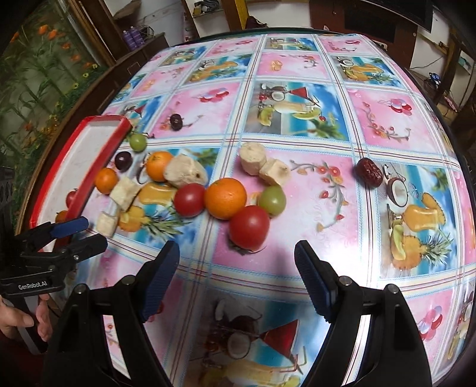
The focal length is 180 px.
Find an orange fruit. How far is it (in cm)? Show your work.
Position in the image: (225, 196)
Opposite edges: (208, 211), (241, 183)
Span in the image = sqrt((241 - 208)**2 + (211 - 183)**2) = 43 px
Actual span ~ 3.5 cm
Depth = focal length * actual span / span in the image = 180 * 3.5 / 43 = 14.7 cm
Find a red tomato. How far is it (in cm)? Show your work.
Position in the image: (248, 229)
Opposite edges: (240, 246), (258, 206)
Span in the image = sqrt((258 - 240)**2 + (246 - 206)**2) = 44 px
Actual span ~ 3.3 cm
Depth = focal length * actual span / span in the image = 180 * 3.3 / 44 = 13.5 cm
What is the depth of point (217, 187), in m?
0.14
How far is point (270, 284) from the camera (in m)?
0.13
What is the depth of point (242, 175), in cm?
17.9
